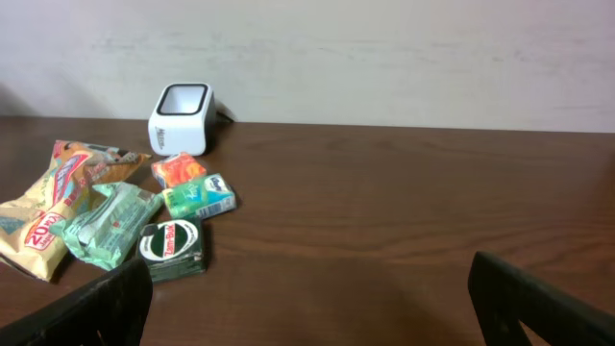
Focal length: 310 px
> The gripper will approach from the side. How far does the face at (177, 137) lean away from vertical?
0°
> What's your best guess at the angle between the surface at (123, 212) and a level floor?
43°
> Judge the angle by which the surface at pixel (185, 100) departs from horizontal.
32°
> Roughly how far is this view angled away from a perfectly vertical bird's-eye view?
58°
